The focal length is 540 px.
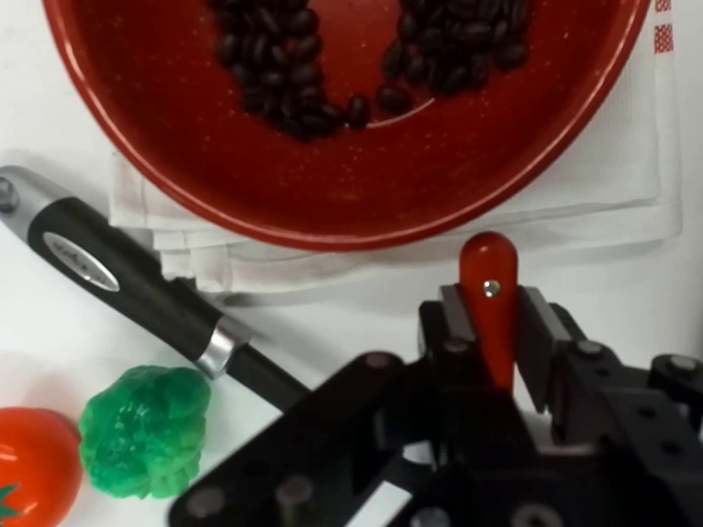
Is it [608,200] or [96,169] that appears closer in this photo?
[608,200]

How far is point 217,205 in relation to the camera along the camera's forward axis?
0.150 meters

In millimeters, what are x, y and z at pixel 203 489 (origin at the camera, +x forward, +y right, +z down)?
(88, -23, 36)

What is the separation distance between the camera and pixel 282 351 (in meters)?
0.249

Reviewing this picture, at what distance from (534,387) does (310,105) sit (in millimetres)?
121

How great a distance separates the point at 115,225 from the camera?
22.7 centimetres

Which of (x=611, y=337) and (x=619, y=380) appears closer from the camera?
(x=619, y=380)

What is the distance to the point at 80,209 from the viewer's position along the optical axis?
0.760 feet

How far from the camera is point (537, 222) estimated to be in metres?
0.206

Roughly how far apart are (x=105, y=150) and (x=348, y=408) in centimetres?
18.4

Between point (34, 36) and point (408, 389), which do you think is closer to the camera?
point (408, 389)

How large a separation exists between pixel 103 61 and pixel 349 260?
111 millimetres

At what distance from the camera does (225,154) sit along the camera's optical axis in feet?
0.569

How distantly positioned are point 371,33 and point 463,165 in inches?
2.52

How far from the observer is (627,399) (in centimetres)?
9.9

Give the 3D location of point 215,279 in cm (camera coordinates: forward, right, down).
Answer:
(23.2, -5.7, 0.7)

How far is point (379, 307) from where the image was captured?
23.8cm

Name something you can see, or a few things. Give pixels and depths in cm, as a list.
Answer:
- red round-ended handle (491, 314): 15.6 cm
